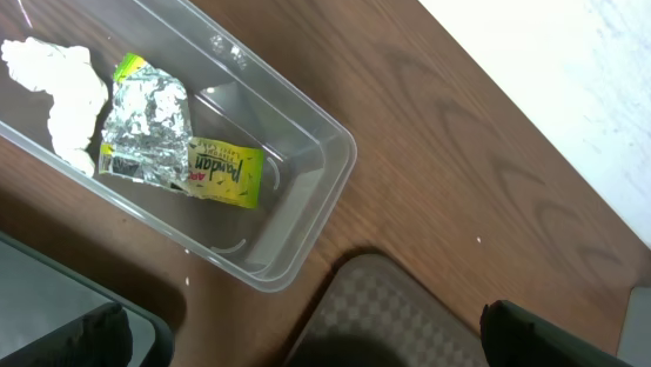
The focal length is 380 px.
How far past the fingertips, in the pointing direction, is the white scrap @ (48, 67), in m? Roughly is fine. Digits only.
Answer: 0.21
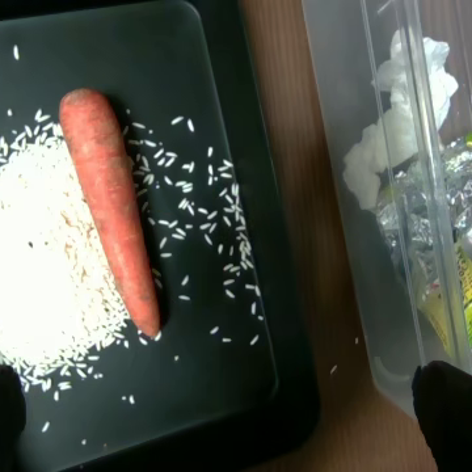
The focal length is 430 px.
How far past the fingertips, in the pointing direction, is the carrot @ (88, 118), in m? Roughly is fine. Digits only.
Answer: 0.15
